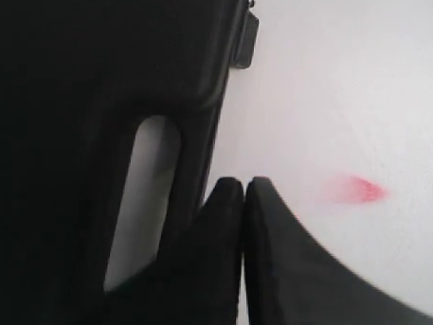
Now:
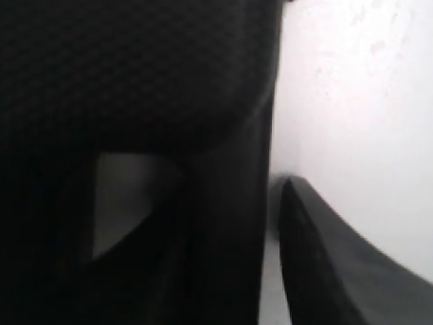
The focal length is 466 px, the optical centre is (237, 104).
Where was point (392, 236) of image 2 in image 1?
out of view
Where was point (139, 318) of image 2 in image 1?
on the gripper
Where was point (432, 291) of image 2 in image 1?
on the gripper
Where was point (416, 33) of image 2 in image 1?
out of view
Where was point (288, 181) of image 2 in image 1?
on the gripper
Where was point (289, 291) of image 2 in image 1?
on the gripper
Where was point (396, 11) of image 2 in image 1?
out of view
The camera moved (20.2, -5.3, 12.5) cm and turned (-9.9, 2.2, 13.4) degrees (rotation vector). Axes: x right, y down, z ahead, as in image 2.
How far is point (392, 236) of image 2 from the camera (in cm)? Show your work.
Same point in image 1: out of view, so can't triangulate
Depth by eye ≈ 13.1 cm
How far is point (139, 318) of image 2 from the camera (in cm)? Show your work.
Same point in image 1: it moves with the camera, so can't triangulate
Depth by eye ≈ 5.6 cm
